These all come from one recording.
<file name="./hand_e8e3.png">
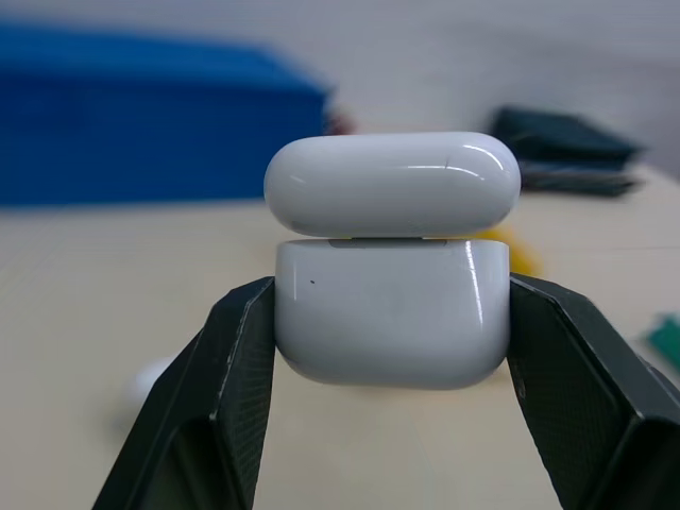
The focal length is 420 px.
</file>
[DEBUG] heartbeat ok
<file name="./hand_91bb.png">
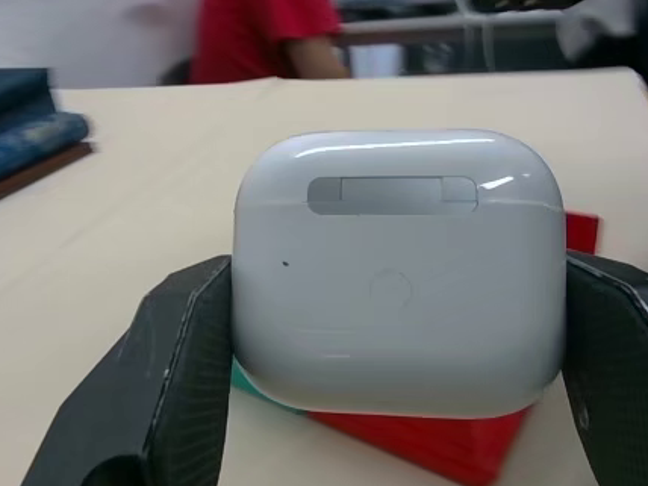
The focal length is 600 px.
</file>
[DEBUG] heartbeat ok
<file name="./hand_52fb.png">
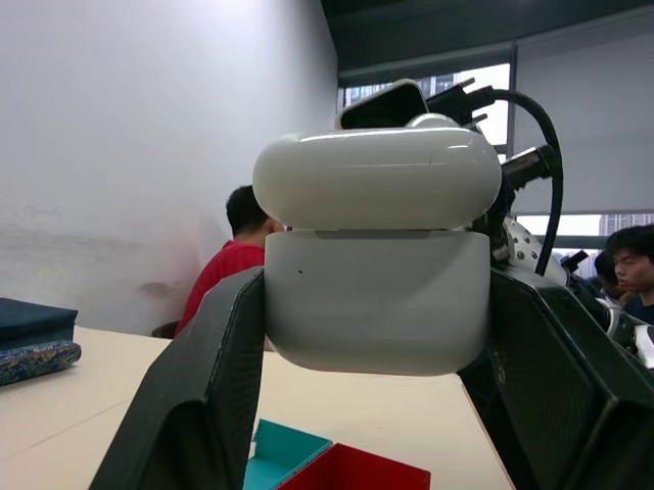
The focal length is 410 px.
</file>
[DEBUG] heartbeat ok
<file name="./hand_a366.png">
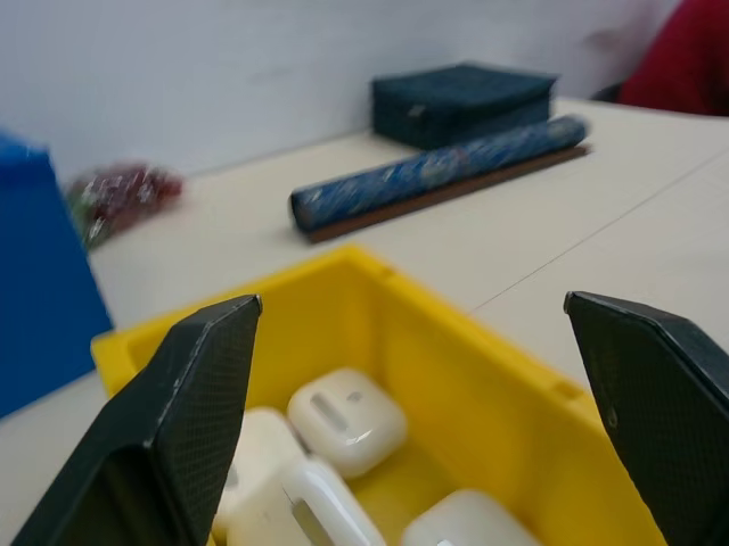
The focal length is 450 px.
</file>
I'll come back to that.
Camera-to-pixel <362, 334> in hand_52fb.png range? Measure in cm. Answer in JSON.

{"value_cm": 8.7}

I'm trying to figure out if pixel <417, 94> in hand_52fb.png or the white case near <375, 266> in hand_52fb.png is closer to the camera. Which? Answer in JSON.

{"value": "white case near <375, 266> in hand_52fb.png"}

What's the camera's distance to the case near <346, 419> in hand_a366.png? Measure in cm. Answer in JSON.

{"value_cm": 20.6}

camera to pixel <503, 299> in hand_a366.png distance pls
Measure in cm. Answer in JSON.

{"value_cm": 30.8}

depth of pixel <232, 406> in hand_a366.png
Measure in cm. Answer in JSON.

{"value_cm": 8.1}

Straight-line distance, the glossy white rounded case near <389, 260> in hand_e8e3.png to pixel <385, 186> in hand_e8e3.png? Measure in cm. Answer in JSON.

{"value_cm": 1.5}

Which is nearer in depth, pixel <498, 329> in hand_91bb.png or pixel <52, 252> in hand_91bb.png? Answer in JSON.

{"value": "pixel <498, 329> in hand_91bb.png"}

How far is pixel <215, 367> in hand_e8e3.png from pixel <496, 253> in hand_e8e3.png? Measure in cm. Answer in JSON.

{"value_cm": 5.9}

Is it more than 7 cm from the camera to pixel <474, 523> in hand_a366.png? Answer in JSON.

{"value": true}

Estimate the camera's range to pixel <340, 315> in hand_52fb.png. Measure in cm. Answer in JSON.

{"value_cm": 8.8}

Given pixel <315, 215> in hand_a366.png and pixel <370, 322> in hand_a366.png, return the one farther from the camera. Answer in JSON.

{"value": "pixel <315, 215> in hand_a366.png"}

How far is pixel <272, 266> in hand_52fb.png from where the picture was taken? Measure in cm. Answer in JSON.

{"value_cm": 9.4}

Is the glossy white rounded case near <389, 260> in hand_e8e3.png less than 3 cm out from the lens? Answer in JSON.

{"value": false}

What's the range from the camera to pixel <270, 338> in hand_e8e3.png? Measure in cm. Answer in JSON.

{"value_cm": 8.7}

